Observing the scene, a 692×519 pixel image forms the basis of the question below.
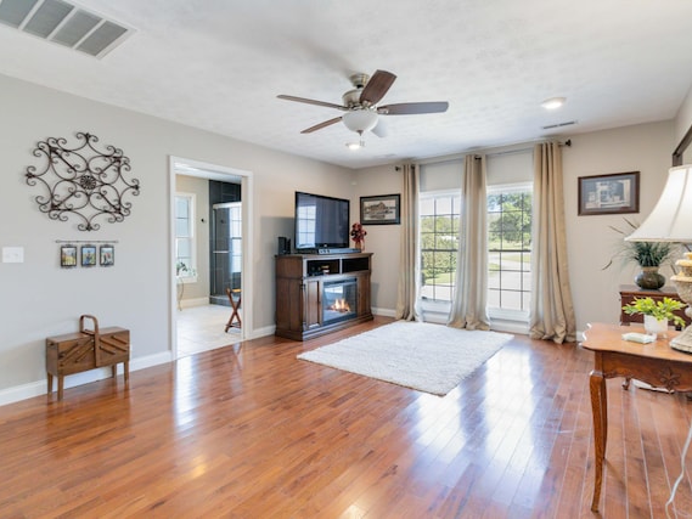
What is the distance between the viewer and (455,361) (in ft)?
12.8

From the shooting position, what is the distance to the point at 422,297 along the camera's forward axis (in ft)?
20.3

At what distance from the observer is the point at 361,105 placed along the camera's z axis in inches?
116

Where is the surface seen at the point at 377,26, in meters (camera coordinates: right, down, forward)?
(0.20, -1.44, 2.24)

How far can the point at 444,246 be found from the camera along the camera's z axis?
19.4ft

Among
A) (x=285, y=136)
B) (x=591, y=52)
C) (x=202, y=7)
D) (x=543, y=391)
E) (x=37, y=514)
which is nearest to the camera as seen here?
(x=37, y=514)

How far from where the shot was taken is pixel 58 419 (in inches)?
107

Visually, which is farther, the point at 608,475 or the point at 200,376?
the point at 200,376

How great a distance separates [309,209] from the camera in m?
5.29

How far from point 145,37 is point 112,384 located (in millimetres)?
2926

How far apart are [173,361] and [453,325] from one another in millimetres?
3807

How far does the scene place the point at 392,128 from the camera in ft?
14.1

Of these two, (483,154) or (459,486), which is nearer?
(459,486)

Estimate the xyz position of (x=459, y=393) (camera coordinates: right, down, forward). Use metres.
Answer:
(0.98, 1.15, 3.13)

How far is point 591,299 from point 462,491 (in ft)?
12.2

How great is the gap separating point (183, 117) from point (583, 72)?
12.3ft

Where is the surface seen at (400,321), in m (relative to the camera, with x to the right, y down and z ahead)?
(0.89, 1.01, 5.90)

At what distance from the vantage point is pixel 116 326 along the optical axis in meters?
3.61

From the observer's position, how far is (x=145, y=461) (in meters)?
2.18

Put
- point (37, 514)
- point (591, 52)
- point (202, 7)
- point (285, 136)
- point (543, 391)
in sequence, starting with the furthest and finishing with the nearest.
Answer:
point (285, 136), point (543, 391), point (591, 52), point (202, 7), point (37, 514)

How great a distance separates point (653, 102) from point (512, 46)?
2.16 m

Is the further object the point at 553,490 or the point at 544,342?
the point at 544,342

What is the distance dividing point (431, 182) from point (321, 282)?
2465 mm
